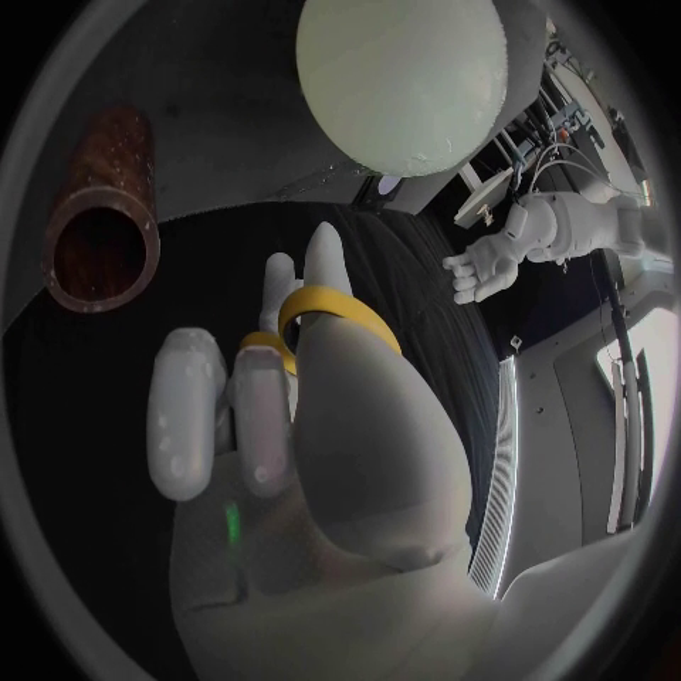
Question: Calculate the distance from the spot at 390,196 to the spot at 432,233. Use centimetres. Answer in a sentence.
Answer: The actual distance between the spot at 390,196 and the spot at 432,233 is close to 173.9 centimetres.

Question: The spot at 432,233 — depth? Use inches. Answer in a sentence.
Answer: Seen from the camera, the spot at 432,233 lies at a depth of 69.6 inches.

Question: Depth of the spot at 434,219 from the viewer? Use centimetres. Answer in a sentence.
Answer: Measured from the camera, the spot at 434,219 is 210.4 centimetres away.

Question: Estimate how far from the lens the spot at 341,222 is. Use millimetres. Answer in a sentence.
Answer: Measured from the camera, the spot at 341,222 is 858 millimetres away.

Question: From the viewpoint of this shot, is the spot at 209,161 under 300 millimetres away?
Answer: yes

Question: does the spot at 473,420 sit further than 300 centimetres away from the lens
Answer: no

